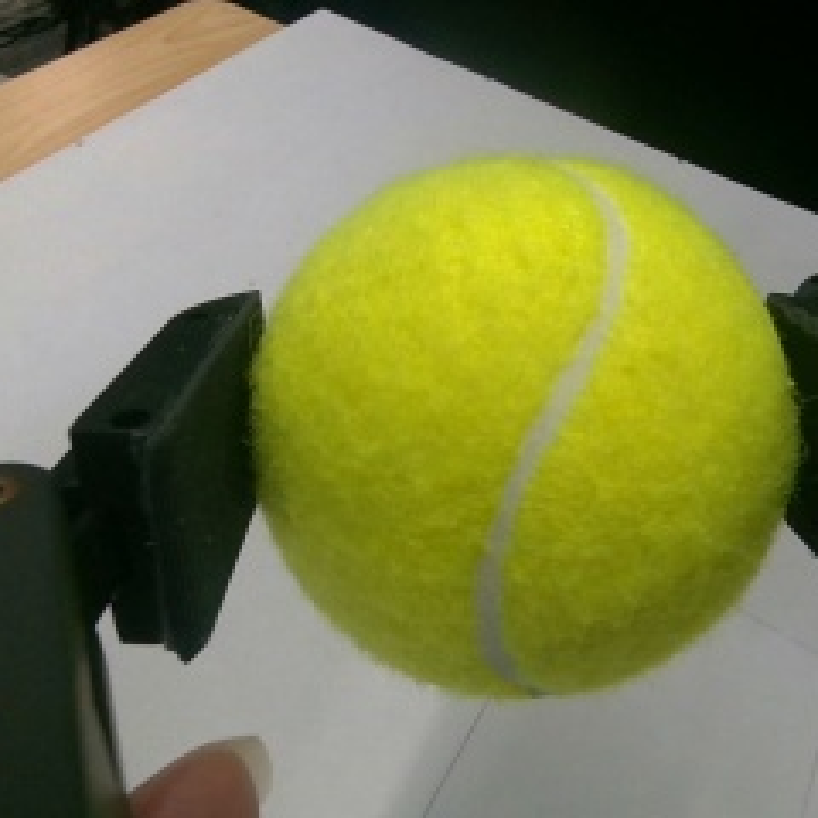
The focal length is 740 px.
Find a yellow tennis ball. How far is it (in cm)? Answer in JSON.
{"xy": [526, 434], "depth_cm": 7.8}
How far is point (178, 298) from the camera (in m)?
0.304
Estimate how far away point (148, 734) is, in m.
0.200
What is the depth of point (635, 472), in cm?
7.9
